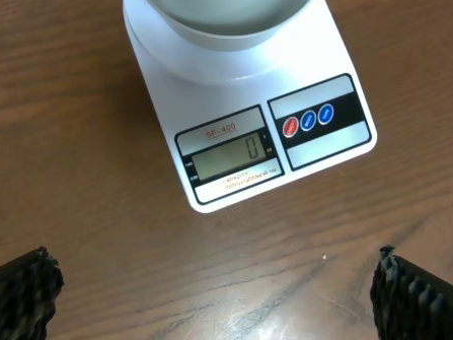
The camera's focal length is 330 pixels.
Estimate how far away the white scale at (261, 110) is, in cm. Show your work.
Physical size ≈ 14.9 cm
Edges: (152, 99), (338, 32)
Apparent size = sqrt((338 - 152)^2 + (99 - 32)^2) = 198 px
Depth = focal length * physical size / apparent size = 330 * 14.9 / 198 = 24.8 cm
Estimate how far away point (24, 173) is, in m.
0.252
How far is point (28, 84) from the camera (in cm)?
26.0
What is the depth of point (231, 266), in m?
0.248
